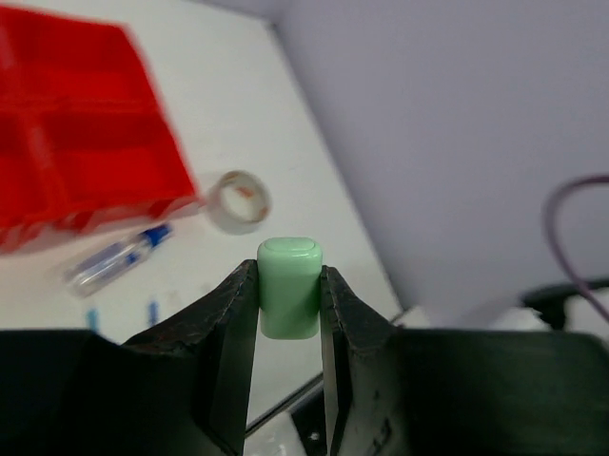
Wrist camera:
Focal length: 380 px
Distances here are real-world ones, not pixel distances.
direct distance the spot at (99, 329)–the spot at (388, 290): 53.1 centimetres
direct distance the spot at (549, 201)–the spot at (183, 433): 65.3 centimetres
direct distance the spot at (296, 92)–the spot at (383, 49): 20.0 centimetres
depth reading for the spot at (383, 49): 71.1 centimetres
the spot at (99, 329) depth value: 39.3 centimetres
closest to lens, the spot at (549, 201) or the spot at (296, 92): the spot at (549, 201)
